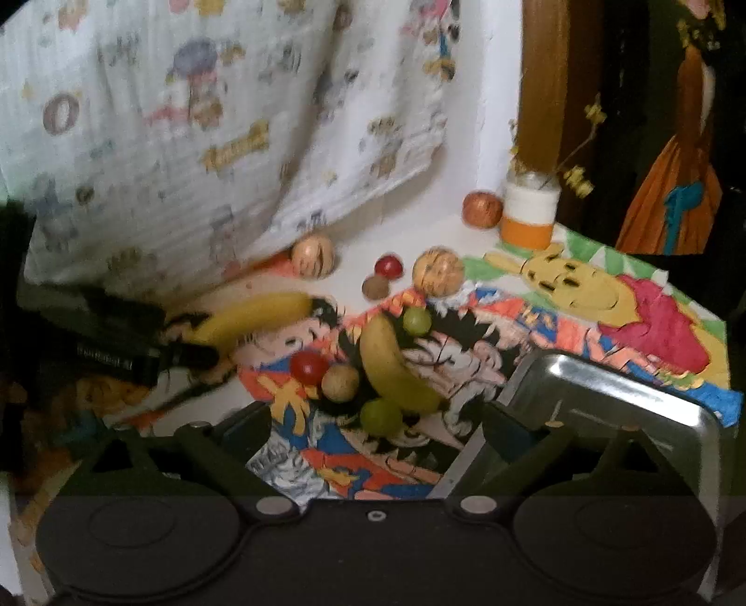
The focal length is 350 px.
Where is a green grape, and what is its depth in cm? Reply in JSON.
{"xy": [381, 415], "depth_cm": 22.4}
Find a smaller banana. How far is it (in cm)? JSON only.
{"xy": [393, 368], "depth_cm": 24.4}
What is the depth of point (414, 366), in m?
0.283
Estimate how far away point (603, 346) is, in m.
0.280
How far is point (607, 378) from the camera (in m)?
0.247
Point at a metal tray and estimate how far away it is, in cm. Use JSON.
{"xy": [620, 405], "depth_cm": 23.0}
